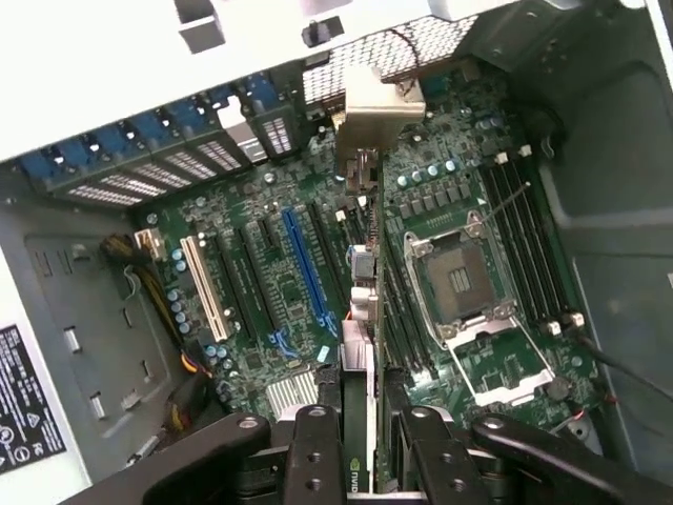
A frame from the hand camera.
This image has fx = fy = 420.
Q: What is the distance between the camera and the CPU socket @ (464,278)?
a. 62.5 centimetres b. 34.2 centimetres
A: b.
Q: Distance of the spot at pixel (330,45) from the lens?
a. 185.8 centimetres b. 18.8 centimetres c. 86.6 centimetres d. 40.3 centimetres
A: b.
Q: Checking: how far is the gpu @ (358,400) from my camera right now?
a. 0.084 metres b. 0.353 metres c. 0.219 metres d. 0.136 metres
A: d.
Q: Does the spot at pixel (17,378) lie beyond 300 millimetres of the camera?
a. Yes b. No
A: b.
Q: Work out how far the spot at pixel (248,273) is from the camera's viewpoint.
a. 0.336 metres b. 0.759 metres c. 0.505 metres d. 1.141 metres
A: a.
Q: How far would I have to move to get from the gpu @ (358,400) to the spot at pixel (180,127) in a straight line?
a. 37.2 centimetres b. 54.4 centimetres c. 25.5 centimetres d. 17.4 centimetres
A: d.
